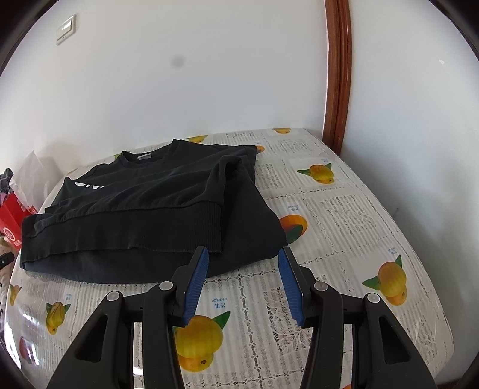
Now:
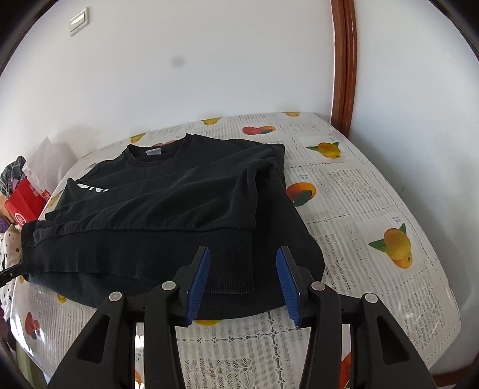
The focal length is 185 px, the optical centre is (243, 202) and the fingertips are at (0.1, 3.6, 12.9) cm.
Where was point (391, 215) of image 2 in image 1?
[387, 247]
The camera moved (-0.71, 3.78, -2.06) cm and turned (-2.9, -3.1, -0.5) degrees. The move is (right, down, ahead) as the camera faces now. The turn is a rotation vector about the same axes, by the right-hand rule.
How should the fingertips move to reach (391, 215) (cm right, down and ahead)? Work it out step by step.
Match in image 1: (387, 247)
Lens distortion: too large to triangulate
Depth by eye ≈ 21.7 cm
Right of the camera ≈ 22.8 cm
Down from the camera ≈ 2.0 cm
Offset = (right, down, depth) - fingertips = (22.8, 2.0, 21.7) - (0.1, 3.6, 12.9) = (22.7, -1.6, 8.8) cm
Between the fingers? no
